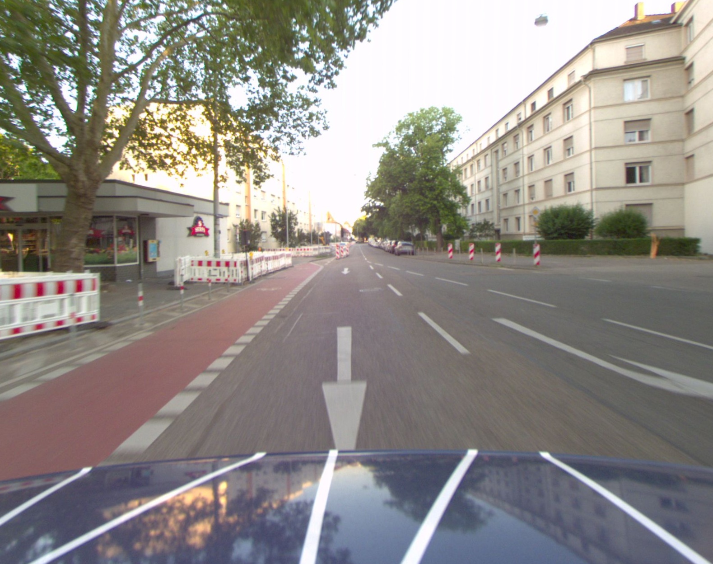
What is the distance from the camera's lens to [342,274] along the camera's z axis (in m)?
21.2

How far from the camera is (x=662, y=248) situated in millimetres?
23268

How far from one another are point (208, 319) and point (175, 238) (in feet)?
44.2

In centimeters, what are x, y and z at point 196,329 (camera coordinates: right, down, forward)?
(-344, 99, 869)

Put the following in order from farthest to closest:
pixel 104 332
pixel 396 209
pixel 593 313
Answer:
pixel 396 209
pixel 593 313
pixel 104 332

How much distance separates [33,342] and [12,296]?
101cm

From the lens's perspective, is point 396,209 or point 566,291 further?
point 396,209

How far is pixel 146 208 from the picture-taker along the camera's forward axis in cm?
1541

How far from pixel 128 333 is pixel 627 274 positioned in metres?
17.7

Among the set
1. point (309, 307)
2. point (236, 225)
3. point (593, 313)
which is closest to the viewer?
point (593, 313)

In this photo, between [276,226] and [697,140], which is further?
[276,226]

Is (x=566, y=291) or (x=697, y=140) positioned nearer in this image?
(x=566, y=291)

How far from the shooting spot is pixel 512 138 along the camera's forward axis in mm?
46335

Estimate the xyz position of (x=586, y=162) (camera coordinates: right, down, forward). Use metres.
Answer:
(17.58, -9.27, 31.99)

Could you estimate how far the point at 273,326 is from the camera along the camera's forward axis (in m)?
8.74

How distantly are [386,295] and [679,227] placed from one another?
27.5 meters

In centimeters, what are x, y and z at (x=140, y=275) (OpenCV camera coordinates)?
(-1001, -32, 1838)

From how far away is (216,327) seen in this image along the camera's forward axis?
346 inches

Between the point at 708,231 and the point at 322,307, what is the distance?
27.3 m

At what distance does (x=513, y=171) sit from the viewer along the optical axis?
4670 centimetres

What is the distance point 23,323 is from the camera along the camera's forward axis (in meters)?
8.56

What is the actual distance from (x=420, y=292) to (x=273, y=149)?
36.9 feet

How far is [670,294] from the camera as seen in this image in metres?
11.2
